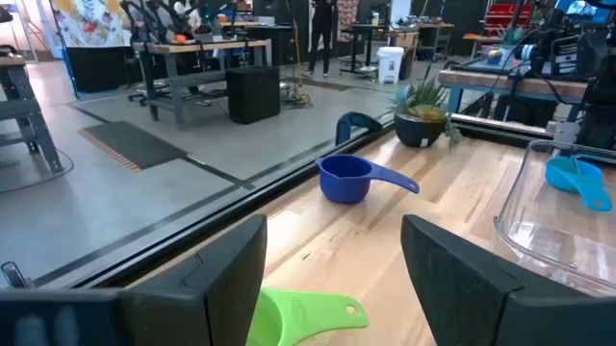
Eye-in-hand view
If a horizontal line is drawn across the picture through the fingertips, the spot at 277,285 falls below it.
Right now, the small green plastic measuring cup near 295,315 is 131 mm from the gripper tips.
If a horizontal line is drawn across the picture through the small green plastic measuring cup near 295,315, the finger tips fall above it.
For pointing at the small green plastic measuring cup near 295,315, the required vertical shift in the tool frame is down.
